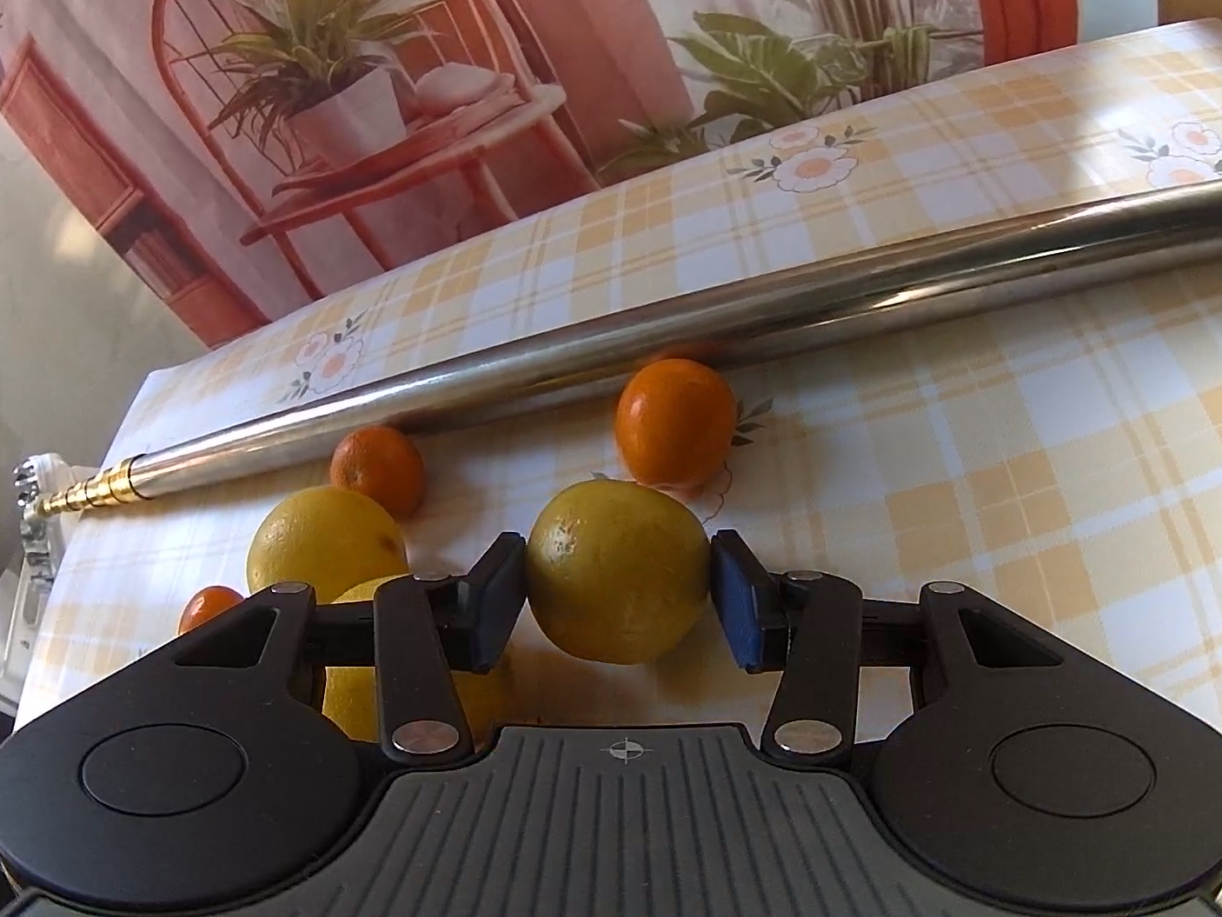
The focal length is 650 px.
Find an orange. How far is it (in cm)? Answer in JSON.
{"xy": [674, 421], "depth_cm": 18.1}
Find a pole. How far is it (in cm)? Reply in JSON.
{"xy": [823, 308], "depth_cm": 18.9}
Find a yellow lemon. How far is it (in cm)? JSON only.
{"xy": [616, 568], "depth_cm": 12.5}
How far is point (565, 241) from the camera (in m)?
0.32
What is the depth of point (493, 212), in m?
0.68
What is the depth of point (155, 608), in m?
0.28
